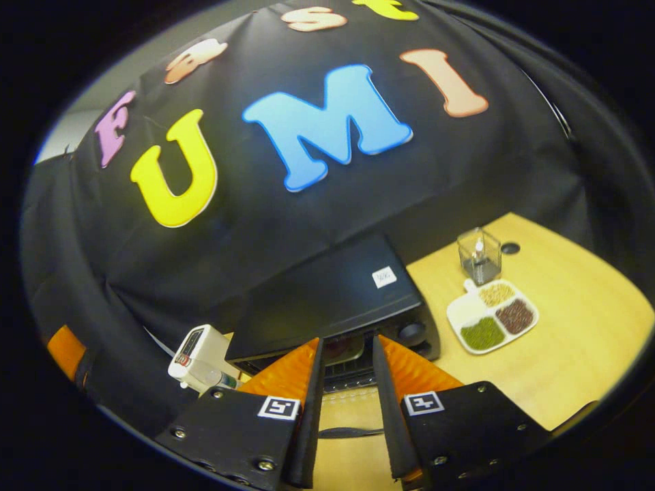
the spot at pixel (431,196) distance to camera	51.1 cm.
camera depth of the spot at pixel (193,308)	58.3 cm.
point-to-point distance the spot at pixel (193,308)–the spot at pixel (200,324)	7.2 cm.
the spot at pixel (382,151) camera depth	47.2 cm.
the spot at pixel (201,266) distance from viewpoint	57.1 cm.
